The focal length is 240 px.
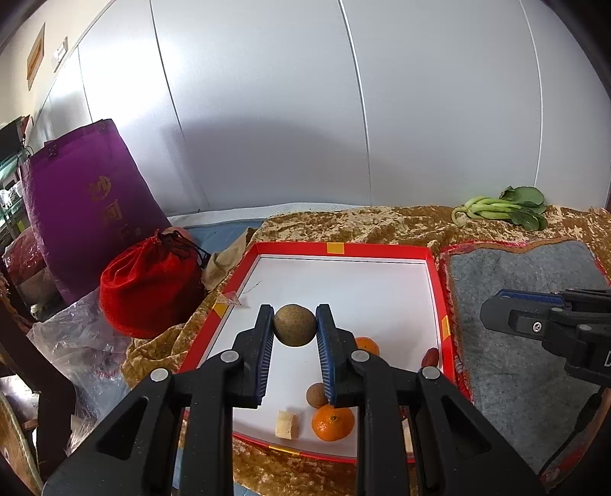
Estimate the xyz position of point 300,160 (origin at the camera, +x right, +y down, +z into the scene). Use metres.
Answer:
(0.012, -0.170, 0.429)

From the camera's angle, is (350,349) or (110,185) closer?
(350,349)

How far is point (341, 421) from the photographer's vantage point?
14.1 centimetres

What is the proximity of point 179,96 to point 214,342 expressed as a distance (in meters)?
0.489

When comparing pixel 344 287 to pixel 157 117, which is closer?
pixel 344 287

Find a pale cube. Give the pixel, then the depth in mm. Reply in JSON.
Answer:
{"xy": [287, 424], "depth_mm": 150}

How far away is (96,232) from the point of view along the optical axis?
282 millimetres

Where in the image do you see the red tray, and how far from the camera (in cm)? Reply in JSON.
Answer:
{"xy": [340, 249], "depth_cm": 32.5}

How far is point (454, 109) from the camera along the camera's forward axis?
10.91 inches

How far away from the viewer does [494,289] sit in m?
0.225

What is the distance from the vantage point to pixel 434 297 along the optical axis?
0.243m

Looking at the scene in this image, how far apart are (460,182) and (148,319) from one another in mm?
553

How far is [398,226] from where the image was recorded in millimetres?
360

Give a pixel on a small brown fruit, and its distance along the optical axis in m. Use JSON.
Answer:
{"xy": [317, 395], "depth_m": 0.171}

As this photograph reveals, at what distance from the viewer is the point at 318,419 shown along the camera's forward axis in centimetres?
14.8

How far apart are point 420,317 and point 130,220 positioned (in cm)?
46.6

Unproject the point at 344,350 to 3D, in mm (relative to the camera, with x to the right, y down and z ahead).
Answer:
(20, 39, 83)

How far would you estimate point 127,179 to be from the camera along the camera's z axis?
0.335 meters

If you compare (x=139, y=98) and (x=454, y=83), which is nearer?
(x=454, y=83)

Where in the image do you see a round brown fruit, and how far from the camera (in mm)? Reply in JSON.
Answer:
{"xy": [295, 325], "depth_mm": 105}

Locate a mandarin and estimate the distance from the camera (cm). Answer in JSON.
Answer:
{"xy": [333, 417], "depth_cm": 14.3}

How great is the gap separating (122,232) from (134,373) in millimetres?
248
